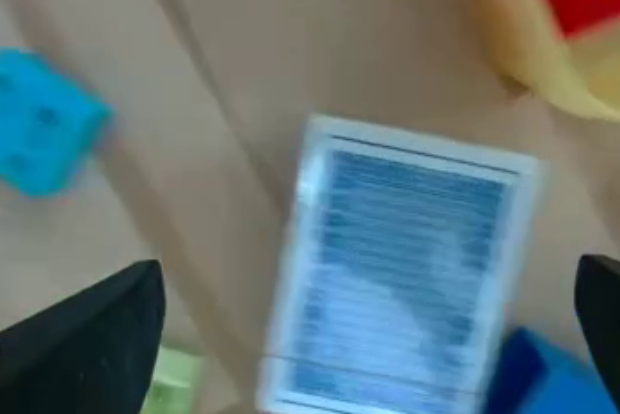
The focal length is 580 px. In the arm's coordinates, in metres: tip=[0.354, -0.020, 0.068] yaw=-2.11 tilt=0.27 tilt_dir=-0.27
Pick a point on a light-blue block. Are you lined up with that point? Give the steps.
Light-blue block: at (25, 123)
Where the gripper would land: (382, 236)
Error right in the picture ≈ -0.101 m
Error up in the picture ≈ 0.033 m
Picture right, in the arm's axes = (cos(yaw), sin(yaw)) = (cos(-2.11), sin(-2.11)) = (-0.513, -0.858)
Picture up, in the arm's axes = (-sin(yaw), cos(yaw)) = (0.858, -0.513)
Move = error right × picture right + error up × picture up = -0.101 × (-0.513, -0.858) + 0.033 × (0.858, -0.513) = (0.080, 0.070) m
Goal = tip + move = (0.354, -0.020) + (0.080, 0.070) = (0.434, 0.050) m
Length of the move = √(0.080² + 0.070²) = 0.106 m
Lined up (within 0.02 m)? 0.106 ≥ 0.02, so no
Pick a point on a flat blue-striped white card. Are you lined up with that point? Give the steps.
Flat blue-striped white card: at (397, 283)
Where the gripper would land: (382, 236)
Error right in the picture ≈ 0.005 m
Error up in the picture ≈ -0.014 m
Picture right, in the arm's axes = (cos(yaw), sin(yaw)) = (cos(-2.11), sin(-2.11)) = (-0.513, -0.858)
Picture up, in the arm's axes = (-sin(yaw), cos(yaw)) = (0.858, -0.513)
Move = error right × picture right + error up × picture up = 0.005 × (-0.513, -0.858) + (-0.014) × (0.858, -0.513) = (-0.015, 0.003) m
Goal = tip + move = (0.354, -0.020) + (-0.015, 0.003) = (0.339, -0.017) m
Length of the move = √((-0.015)² + 0.003²) = 0.015 m
Lined up (within 0.02 m)? 0.015 < 0.02, so yes
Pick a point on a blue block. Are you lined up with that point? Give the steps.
Blue block: at (558, 406)
Where the gripper would land: (382, 236)
Error right in the picture ≈ 0.050 m
Error up in the picture ≈ -0.046 m
Picture right, in the arm's axes = (cos(yaw), sin(yaw)) = (cos(-2.11), sin(-2.11)) = (-0.513, -0.858)
Picture up, in the arm's axes = (-sin(yaw), cos(yaw)) = (0.858, -0.513)
Move = error right × picture right + error up × picture up = 0.050 × (-0.513, -0.858) + (-0.046) × (0.858, -0.513) = (-0.065, -0.019) m
Goal = tip + move = (0.354, -0.020) + (-0.065, -0.019) = (0.289, -0.039) m
Length of the move = √((-0.065)² + (-0.019)²) = 0.068 m
Lined up (within 0.02 m)? 0.068 ≥ 0.02, so no
